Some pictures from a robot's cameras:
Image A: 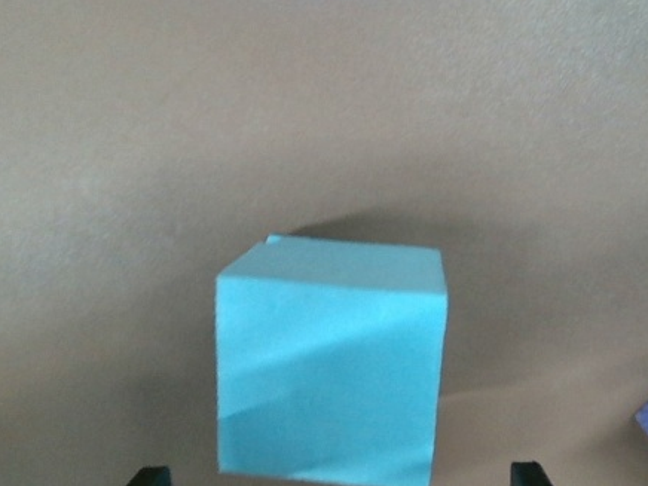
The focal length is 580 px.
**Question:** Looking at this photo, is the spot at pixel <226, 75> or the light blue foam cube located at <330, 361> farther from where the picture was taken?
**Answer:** The spot at pixel <226, 75>.

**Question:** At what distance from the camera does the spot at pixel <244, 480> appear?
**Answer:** 23 centimeters.

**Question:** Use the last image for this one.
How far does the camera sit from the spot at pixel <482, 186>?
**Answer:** 19 centimeters.

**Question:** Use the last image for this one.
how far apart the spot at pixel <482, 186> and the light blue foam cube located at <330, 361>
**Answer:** 8 centimeters.

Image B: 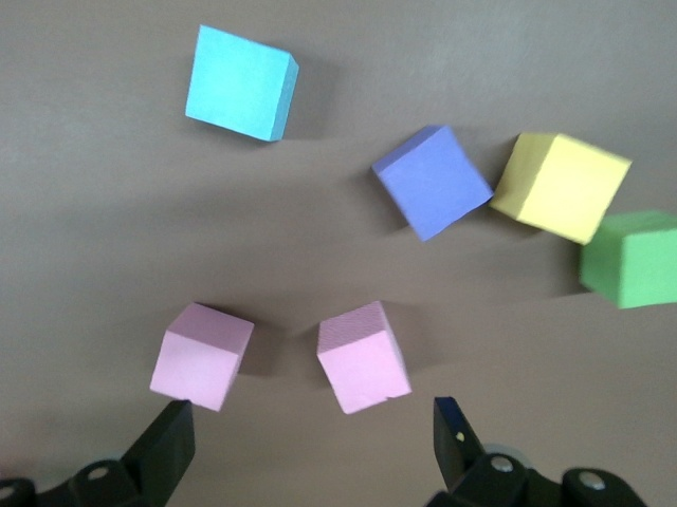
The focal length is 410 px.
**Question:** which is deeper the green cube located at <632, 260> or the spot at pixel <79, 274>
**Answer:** The spot at pixel <79, 274>.

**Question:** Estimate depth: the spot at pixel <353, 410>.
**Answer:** 35 centimeters.

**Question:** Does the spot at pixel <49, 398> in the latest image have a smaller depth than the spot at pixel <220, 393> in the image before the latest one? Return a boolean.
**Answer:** False

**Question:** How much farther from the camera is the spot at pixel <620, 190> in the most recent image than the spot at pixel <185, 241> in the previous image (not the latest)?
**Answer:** 13 centimeters.

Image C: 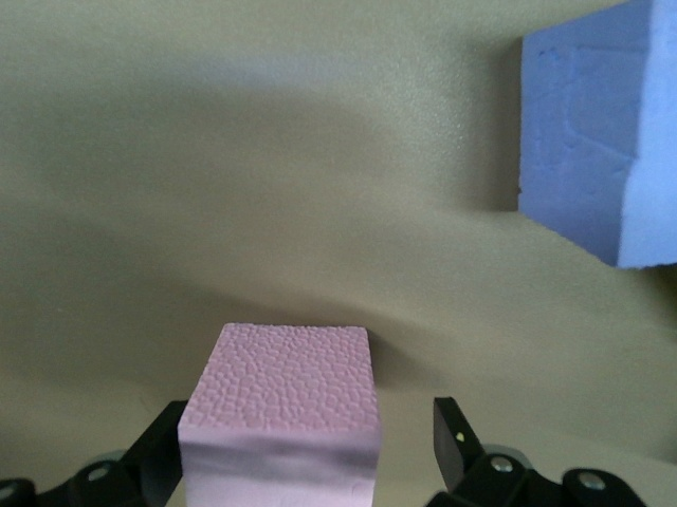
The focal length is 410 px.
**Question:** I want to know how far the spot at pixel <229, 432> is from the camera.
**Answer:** 12 centimeters.

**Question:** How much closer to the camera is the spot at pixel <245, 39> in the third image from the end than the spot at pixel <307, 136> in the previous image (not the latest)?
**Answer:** 14 centimeters.

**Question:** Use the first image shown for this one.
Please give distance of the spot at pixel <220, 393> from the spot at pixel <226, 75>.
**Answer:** 11 centimeters.

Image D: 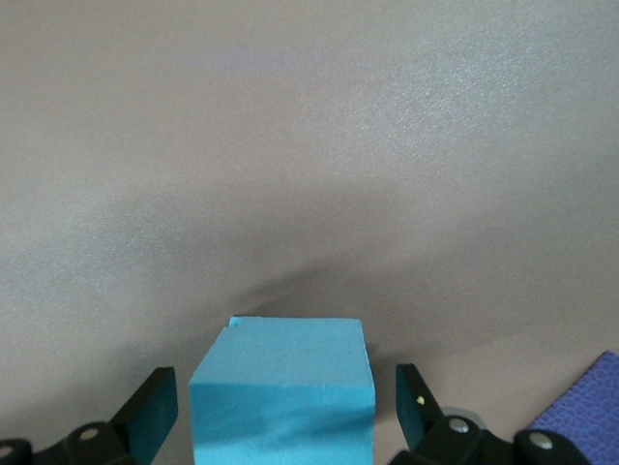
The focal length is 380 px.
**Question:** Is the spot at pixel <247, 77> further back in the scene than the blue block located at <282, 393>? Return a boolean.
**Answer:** True

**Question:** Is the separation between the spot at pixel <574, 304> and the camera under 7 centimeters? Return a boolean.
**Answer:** False

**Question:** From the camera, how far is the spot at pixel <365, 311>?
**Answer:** 17 centimeters.

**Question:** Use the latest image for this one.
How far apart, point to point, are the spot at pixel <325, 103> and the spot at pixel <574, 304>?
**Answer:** 14 centimeters.

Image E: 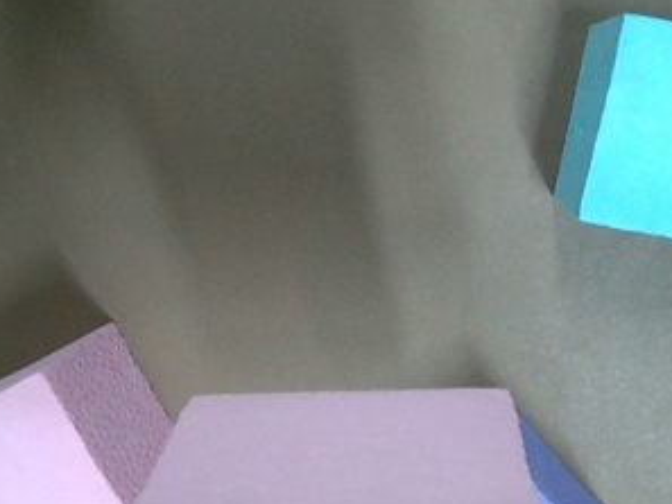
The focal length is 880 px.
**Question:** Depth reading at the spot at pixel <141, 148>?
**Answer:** 32 centimeters.

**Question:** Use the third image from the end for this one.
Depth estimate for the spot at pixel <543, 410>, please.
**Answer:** 19 centimeters.

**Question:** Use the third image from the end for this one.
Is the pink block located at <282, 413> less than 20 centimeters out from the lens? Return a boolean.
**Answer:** True

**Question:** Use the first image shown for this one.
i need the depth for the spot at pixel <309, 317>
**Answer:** 15 centimeters.

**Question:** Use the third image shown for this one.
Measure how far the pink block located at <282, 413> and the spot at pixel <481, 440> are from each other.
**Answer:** 12 centimeters.

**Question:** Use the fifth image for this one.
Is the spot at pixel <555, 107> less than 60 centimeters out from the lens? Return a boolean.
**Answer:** True

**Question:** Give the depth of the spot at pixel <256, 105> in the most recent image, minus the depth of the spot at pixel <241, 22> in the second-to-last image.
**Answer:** 16 centimeters.

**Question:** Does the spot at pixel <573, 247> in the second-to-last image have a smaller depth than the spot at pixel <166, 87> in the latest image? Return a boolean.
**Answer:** True

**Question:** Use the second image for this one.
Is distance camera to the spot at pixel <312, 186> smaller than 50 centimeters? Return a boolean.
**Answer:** True

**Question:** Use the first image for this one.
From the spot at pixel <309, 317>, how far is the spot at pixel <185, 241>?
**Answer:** 8 centimeters.

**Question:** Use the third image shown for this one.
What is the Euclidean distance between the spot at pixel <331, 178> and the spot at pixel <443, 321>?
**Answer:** 8 centimeters.

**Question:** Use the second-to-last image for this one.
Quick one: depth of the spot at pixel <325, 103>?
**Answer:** 16 centimeters.

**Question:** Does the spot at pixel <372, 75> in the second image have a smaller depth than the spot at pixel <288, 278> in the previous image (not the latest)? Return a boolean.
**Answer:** False

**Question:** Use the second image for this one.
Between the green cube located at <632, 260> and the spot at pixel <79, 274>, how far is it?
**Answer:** 47 centimeters.

